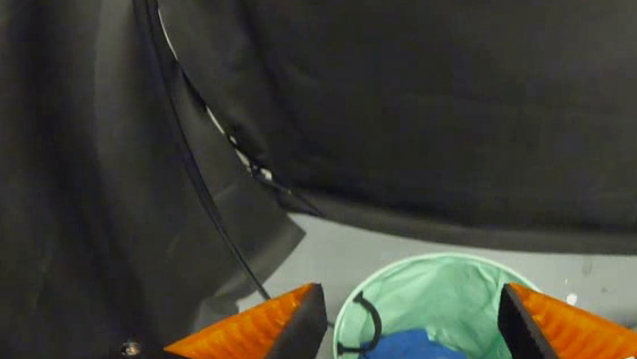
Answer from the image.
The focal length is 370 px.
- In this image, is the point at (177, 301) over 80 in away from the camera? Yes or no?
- no
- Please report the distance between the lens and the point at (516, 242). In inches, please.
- ~37.4 in
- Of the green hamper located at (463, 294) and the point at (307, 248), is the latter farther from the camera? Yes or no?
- yes
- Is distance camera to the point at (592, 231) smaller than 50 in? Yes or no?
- yes
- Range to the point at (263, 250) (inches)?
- ~41.8 in
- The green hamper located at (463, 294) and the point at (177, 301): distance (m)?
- ~0.736 m
